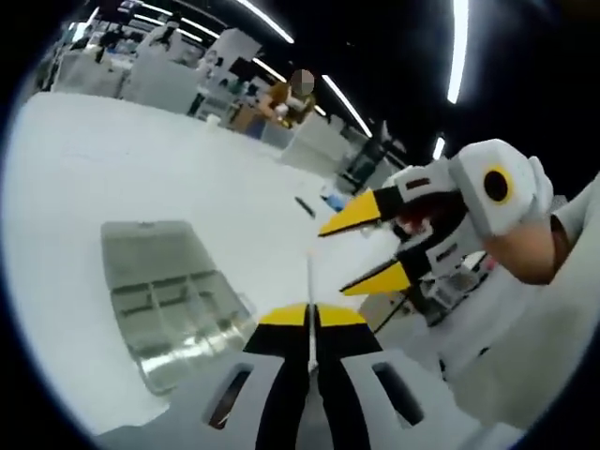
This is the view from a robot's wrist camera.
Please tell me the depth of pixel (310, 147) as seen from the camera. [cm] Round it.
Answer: Around 128 cm
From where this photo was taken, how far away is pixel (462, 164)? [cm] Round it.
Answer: Around 12 cm
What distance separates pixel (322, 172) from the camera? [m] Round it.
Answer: Around 1.64 m
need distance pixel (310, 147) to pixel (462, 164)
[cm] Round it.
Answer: Around 125 cm
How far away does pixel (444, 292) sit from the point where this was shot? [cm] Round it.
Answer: Around 178 cm
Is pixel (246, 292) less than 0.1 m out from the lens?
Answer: No
